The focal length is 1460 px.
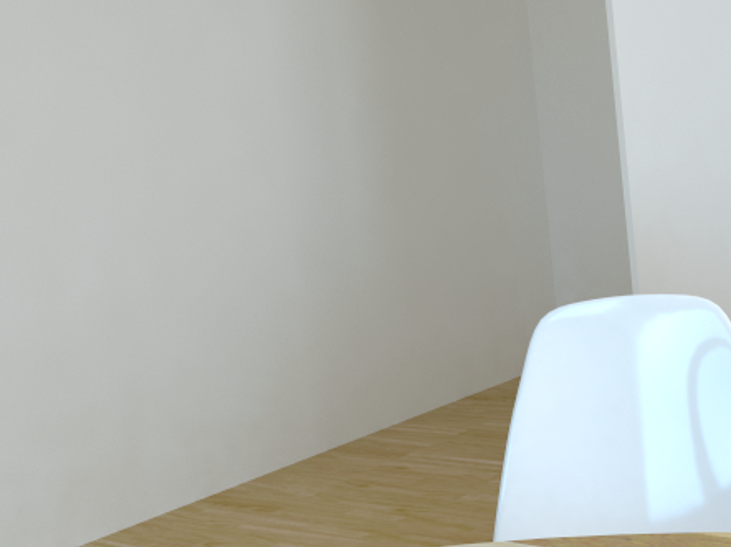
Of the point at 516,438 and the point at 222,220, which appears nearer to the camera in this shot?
the point at 516,438

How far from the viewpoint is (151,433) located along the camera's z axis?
4.45m

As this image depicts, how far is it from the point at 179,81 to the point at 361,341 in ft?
3.90

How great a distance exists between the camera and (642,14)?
3.99 m

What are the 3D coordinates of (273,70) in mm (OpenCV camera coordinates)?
(-304, -674, 4831)

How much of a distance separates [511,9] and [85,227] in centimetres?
230

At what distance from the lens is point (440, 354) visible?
18.0ft

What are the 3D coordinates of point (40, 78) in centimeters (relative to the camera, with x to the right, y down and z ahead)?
(-92, -55, 414)

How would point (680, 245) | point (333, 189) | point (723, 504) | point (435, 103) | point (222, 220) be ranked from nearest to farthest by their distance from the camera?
point (723, 504), point (680, 245), point (222, 220), point (333, 189), point (435, 103)

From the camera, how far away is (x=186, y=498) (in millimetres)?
4555

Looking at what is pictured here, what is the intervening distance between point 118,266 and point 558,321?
99.9 inches

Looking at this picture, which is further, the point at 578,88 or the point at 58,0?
the point at 578,88

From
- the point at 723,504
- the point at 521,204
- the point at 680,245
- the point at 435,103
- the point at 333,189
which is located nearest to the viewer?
the point at 723,504

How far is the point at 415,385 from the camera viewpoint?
5387 millimetres

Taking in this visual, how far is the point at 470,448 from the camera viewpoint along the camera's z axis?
4840mm

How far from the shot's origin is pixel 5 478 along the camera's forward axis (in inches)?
160

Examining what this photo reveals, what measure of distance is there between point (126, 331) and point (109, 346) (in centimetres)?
8

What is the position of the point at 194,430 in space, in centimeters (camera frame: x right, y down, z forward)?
(-53, 49, 458)

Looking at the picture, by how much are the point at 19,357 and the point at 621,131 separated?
1770mm

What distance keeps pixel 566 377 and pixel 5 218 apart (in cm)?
243

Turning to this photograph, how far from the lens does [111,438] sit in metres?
4.34

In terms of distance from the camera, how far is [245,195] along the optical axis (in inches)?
187

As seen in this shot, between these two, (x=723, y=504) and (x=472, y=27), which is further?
(x=472, y=27)
